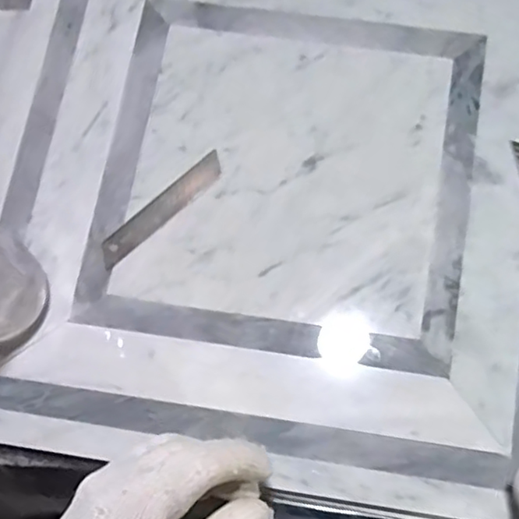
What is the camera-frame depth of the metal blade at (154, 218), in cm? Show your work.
Opposite edges: (104, 257), (219, 160)
Physical size parallel to the image plane: about 9.8 cm
Size in pixels = sqrt((219 - 104)^2 + (257 - 160)^2) = 150 px
Focal length: about 620 px
Distance from the camera = focal length * physical size / size in pixels = 620 * 9.8 / 150 = 40.5 cm
